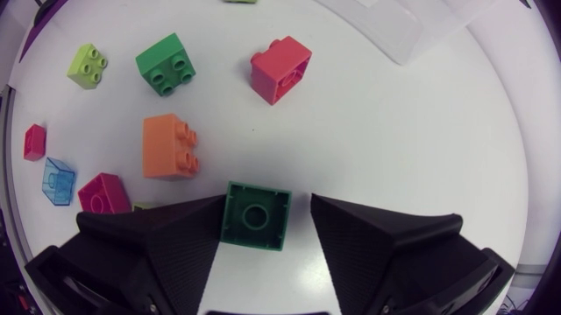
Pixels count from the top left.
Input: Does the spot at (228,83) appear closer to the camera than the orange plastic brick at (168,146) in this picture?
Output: Nope
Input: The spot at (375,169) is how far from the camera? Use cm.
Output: 12.7 cm
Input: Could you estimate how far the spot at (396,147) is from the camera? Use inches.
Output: 5.2 in
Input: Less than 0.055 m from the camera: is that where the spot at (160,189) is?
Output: Nope
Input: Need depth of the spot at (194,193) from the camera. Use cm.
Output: 11.5 cm
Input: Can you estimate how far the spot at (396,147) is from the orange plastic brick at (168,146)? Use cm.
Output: 15.3 cm
